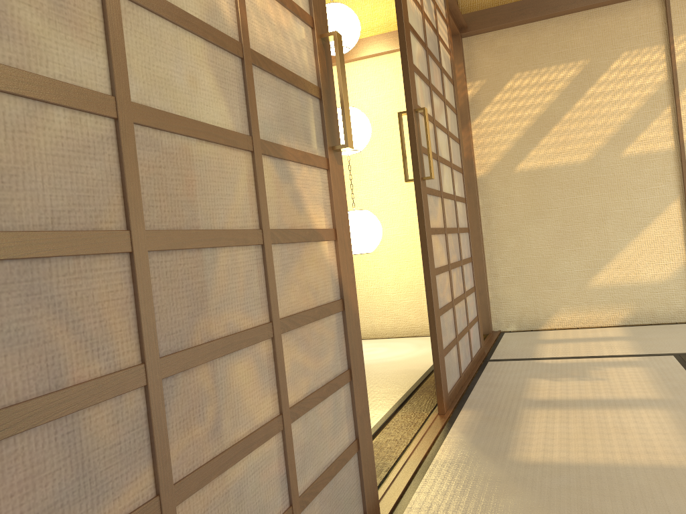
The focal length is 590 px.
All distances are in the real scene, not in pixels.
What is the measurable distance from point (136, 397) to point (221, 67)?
0.60 metres

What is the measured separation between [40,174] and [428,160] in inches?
86.3

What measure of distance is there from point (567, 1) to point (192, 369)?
13.6 feet

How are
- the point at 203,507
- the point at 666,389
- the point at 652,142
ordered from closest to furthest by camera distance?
the point at 203,507, the point at 666,389, the point at 652,142

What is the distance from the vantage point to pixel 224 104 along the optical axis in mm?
1072

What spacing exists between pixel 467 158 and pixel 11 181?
403 cm

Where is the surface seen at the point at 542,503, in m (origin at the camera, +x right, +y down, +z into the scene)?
(0.53, 0.65, 1.57)

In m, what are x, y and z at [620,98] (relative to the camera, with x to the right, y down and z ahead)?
(1.92, -1.10, 4.12)

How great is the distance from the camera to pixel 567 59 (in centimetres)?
423

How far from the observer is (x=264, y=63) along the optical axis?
1226 millimetres

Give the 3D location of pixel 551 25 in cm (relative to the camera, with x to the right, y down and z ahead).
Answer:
(149, -166, 426)

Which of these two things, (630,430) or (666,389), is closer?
(630,430)

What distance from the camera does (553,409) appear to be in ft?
7.80

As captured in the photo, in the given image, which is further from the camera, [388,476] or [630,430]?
[630,430]

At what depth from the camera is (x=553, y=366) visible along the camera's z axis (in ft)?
10.2

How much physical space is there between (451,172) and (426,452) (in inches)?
66.4

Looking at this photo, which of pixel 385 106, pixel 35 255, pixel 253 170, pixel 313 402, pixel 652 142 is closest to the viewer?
pixel 35 255

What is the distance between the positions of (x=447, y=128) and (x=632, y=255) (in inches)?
72.1

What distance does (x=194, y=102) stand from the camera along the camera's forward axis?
982 mm

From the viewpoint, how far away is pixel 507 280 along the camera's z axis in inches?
175

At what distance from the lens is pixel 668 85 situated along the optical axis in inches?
158

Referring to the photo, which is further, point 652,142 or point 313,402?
point 652,142

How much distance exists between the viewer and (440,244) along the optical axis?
279 cm
